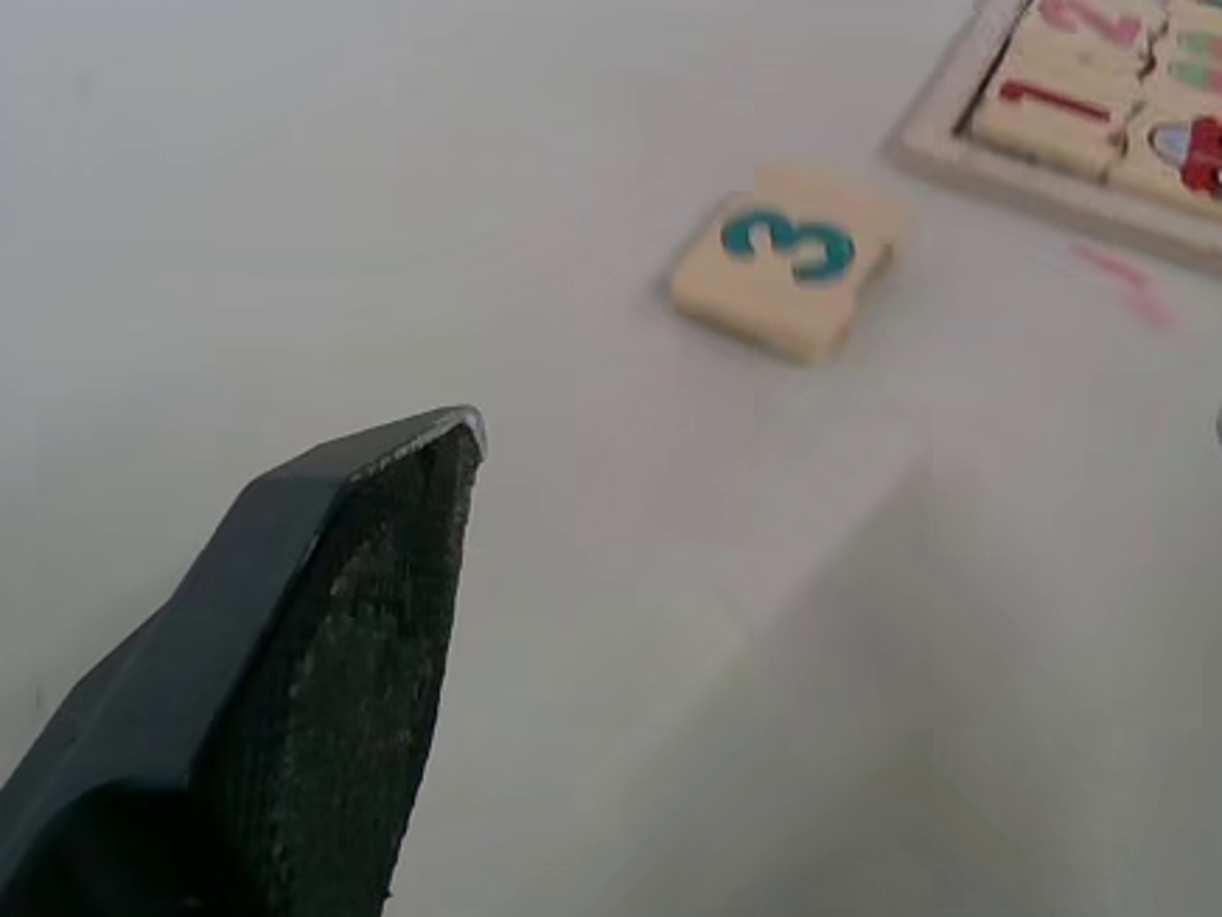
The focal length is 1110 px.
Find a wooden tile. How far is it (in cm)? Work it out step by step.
Location: (783, 267)
Edge pixels: (712, 217), (858, 290)
Apparent size = sqrt((858 - 712)^2 + (290 - 217)^2) = 163 px
Actual size ≈ 2.7 cm
Distance = focal length * actual size / apparent size = 1110 * 2.7 / 163 = 18.4 cm
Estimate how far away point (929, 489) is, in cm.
14.4
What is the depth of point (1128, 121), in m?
0.205
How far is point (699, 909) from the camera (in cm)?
10.4
